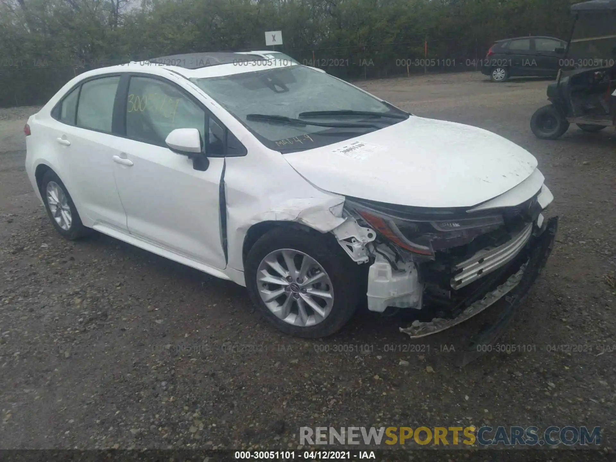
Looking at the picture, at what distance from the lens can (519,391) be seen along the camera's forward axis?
9.52 ft

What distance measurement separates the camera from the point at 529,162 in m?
3.57

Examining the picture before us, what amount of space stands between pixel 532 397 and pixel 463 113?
31.2ft

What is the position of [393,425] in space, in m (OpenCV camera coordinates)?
(0.45, 1.02, 2.73)

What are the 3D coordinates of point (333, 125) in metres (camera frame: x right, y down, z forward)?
(0.18, -0.75, 3.74)

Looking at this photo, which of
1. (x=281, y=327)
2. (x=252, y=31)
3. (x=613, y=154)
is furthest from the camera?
(x=252, y=31)

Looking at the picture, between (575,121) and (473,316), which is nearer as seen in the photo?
(473,316)

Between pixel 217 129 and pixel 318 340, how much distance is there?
5.08 feet

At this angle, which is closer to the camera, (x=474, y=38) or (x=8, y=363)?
(x=8, y=363)

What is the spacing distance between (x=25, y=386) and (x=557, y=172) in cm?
637

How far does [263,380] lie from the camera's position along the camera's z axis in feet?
10.2

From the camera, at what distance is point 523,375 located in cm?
302

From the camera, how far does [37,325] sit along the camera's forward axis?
3828 mm

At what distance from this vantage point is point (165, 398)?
9.90 feet

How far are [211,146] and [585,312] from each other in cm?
278

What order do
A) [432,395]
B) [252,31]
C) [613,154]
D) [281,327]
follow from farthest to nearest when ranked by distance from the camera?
[252,31] > [613,154] > [281,327] > [432,395]

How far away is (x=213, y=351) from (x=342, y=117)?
1.91m

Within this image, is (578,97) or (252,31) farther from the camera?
(252,31)

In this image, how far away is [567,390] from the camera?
9.48 feet

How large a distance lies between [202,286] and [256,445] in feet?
5.94

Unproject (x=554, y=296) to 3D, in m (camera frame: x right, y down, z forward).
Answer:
(1.78, 0.47, 3.79)

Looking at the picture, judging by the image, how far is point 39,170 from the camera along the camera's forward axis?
5152 millimetres

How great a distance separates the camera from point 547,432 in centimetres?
263
